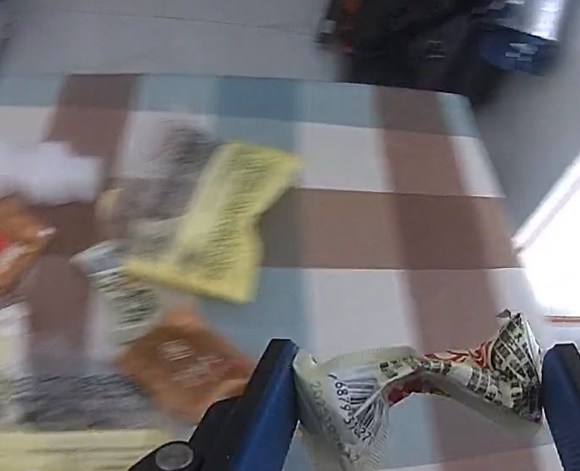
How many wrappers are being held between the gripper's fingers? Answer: One
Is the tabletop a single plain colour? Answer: No
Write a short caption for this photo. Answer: Gripper holding a crumpled wrapper over a littered table
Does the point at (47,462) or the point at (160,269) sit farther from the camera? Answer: The point at (160,269)
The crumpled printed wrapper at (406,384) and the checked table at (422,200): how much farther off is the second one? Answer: 25.8 centimeters
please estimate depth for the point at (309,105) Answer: 41.0 centimeters
